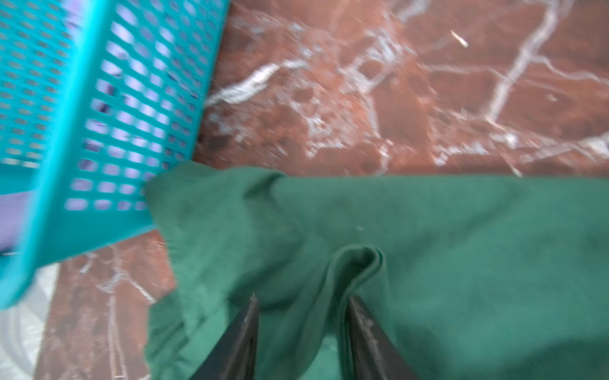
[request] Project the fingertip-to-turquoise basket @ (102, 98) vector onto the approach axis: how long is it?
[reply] 6.8 cm
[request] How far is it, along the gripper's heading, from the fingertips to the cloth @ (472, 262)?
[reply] 2.8 cm
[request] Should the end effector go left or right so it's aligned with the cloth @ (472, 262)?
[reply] right
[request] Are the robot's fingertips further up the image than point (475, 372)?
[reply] yes
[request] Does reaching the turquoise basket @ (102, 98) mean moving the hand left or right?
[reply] left
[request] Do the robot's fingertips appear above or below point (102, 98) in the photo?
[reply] below
